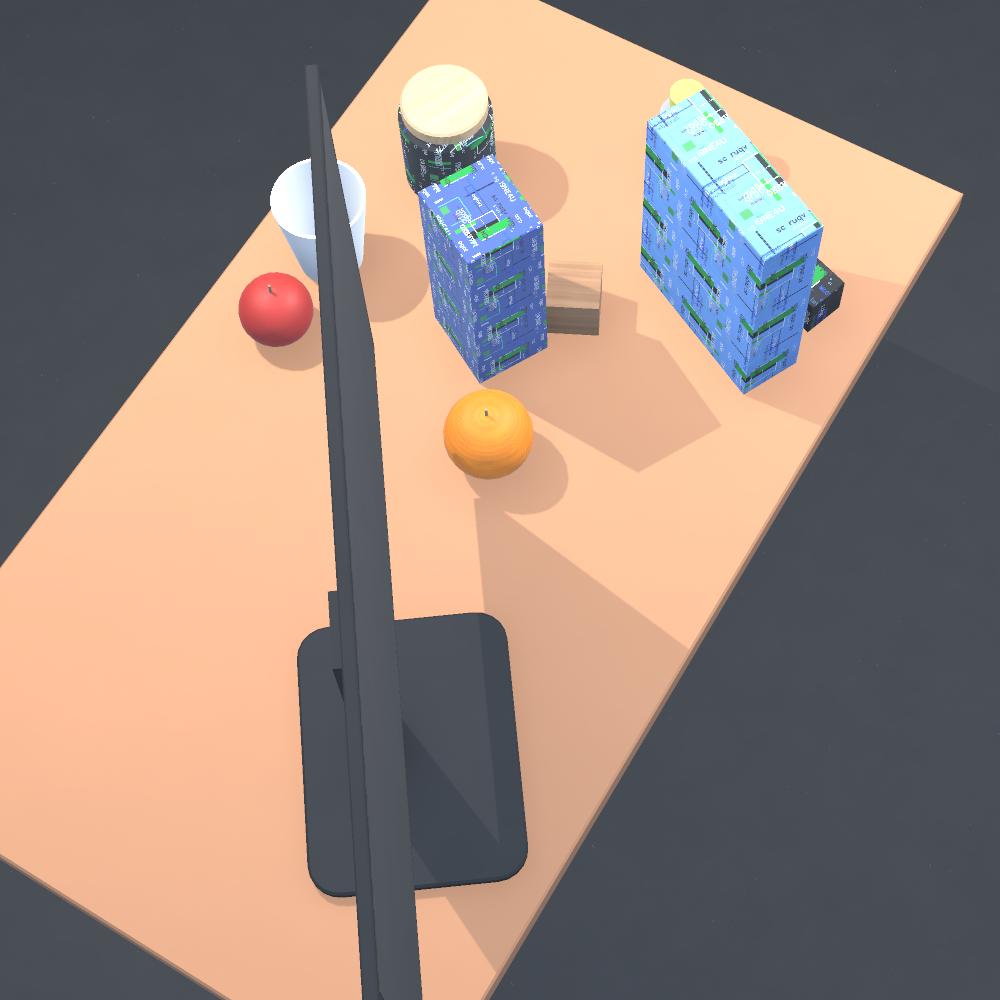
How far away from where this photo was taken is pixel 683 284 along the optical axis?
165.0 centimetres

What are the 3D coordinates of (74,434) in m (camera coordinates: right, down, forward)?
(-0.544, -0.084, 2.503)

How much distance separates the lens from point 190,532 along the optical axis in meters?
1.632

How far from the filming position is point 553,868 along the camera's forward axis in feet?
4.928

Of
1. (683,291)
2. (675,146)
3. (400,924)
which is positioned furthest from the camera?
(683,291)

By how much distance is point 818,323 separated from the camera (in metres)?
1.690

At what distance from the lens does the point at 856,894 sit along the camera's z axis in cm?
221.7

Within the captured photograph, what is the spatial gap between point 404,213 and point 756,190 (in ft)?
1.259

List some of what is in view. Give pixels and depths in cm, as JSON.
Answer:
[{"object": "monitor", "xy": [433, 669], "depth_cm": 156.3}, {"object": "box", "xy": [485, 267], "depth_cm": 152.1}]

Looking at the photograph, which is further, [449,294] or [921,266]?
[921,266]

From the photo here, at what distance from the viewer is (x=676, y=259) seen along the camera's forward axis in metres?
1.633

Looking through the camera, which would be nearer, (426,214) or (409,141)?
(426,214)

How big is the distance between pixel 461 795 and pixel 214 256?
1.269 metres

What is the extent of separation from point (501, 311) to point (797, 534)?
2.987 feet

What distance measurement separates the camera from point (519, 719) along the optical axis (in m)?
1.553

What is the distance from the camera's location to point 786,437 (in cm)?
164.7

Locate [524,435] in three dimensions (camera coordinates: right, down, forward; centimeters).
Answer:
(2.0, -5.3, 159.8)

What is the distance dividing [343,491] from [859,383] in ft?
4.949
